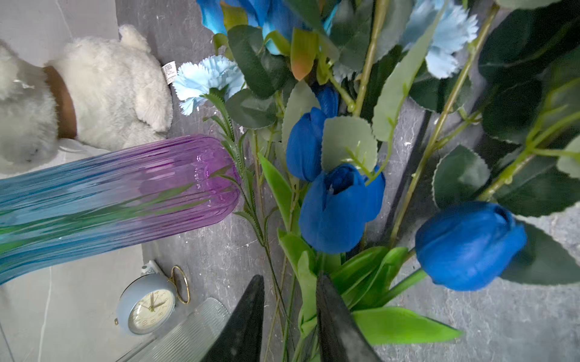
Picture this frame reflected across its vertical center line. On which side of the pale blue carnation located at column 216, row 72, left or right, does the dark-blue flower located at column 468, row 242 land? -> Left
For the dark-blue flower located at column 468, row 242 to be deleted by the crop, which half of the frame should be trimmed off, left or right? -> Right
Towing the dark-blue flower located at column 468, row 242 and the pale blue carnation away from the lens together, is the dark-blue flower located at column 468, row 242 the trailing one? -> Yes
